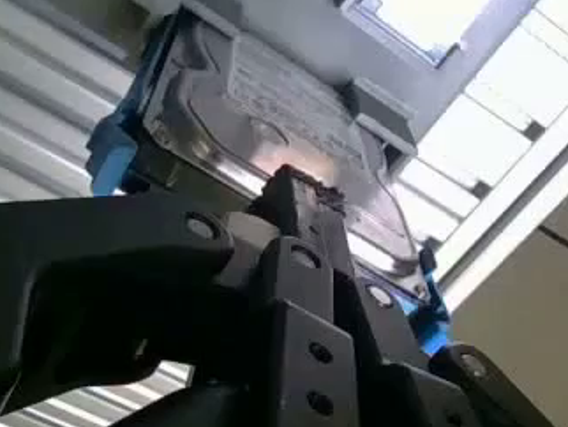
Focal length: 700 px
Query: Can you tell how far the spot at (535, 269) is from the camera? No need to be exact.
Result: Depth: 53 in.
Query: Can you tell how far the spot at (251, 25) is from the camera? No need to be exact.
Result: Depth: 12 in.
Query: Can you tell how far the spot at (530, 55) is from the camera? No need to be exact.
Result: Depth: 13 in.
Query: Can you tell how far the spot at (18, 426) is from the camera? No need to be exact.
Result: Depth: 17 in.
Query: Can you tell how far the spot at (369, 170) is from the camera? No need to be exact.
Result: Depth: 10 in.
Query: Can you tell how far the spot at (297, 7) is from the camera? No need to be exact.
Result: Depth: 12 in.
